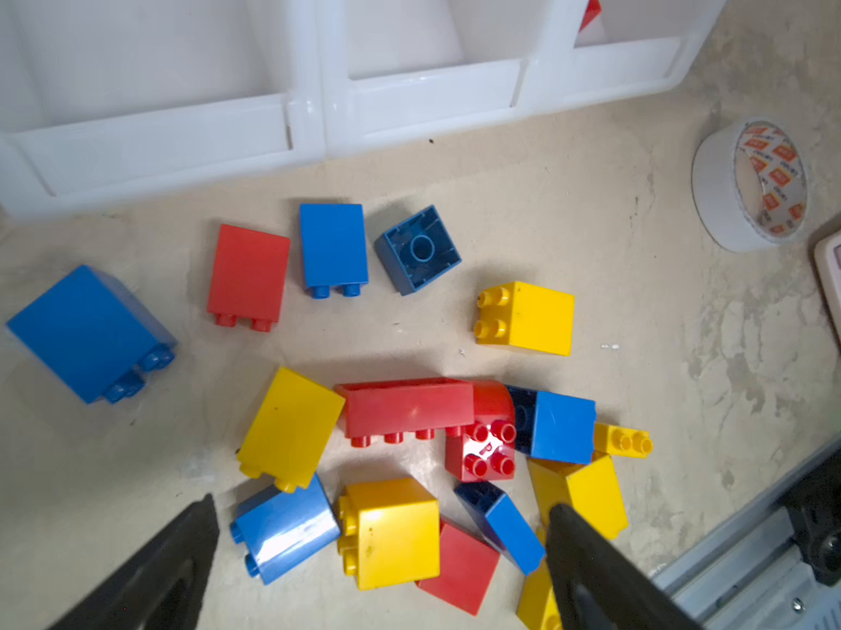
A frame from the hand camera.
### If the blue brick at pixel <286, 525> were shoved to the left across the picture, would it head toward the middle or the edge?
the edge

### Suppose the picture is mirrored left-to-right. Is the yellow brick at pixel <526, 314> then to the right or left of the blue lego at pixel <86, 328>?
left

### Looking through the wrist camera, on which side of the gripper would you not find the blue brick at pixel <286, 525>: left or right?
right

### Would an arrow drawn from the gripper pointing away from the blue lego at pixel <86, 328> aim to the left or right?
right

### If the robot collected items in top-down order as shown in the photo, which of the yellow brick at pixel <526, 314> or the blue brick at pixel <286, 525> would be collected earlier?
the yellow brick

